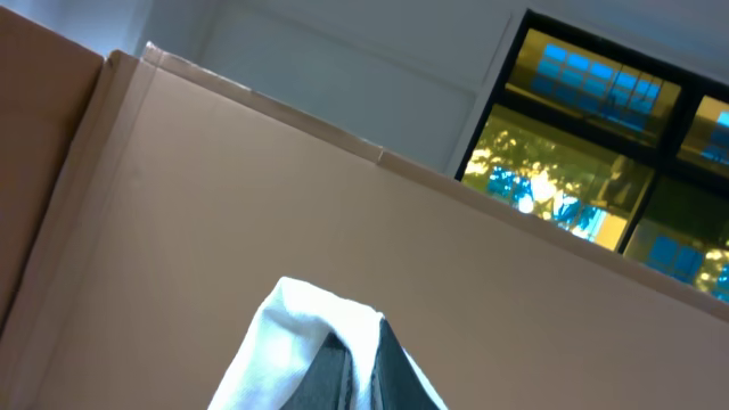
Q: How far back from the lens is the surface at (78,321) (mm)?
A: 683mm from the camera.
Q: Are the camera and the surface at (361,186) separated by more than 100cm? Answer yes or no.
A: No
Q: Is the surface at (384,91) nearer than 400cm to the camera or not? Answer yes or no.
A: Yes
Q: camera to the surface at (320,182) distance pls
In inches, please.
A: Roughly 24.2in from the viewpoint.
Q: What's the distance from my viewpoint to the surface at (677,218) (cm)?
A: Around 214.8cm.
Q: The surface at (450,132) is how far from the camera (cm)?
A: The camera is 210.3cm from the surface at (450,132).
